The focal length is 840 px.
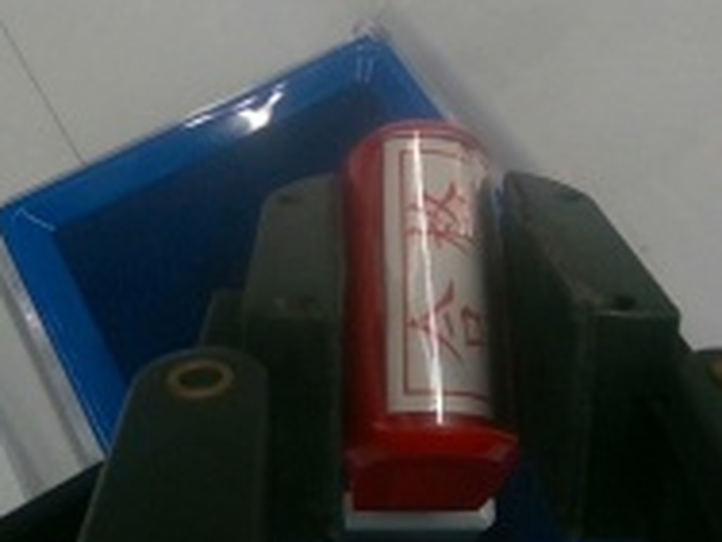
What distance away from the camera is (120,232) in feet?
0.49

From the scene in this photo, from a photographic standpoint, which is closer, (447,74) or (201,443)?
(201,443)

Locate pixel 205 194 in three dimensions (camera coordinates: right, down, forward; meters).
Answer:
(-0.029, -0.014, 0.153)

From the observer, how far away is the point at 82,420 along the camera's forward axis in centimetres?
13.8

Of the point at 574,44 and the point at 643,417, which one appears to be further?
the point at 574,44

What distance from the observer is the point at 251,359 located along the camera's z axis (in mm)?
74

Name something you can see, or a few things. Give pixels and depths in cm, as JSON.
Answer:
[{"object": "red cylindrical stamp", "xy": [424, 297], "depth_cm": 8.7}]

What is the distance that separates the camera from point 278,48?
0.18m

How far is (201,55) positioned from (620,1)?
0.327 ft

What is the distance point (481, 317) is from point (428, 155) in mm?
19

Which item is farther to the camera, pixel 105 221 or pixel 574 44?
pixel 574 44

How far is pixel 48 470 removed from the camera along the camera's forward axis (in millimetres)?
148

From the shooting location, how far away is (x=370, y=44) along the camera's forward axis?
0.540 feet

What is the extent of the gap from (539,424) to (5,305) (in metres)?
0.12

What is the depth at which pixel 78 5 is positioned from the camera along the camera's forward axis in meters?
0.19

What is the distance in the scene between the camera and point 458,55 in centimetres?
18.6

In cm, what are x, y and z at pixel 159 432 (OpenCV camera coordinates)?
(-1.5, 1.2, 6.3)

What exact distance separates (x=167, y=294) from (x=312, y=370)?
7.6 centimetres
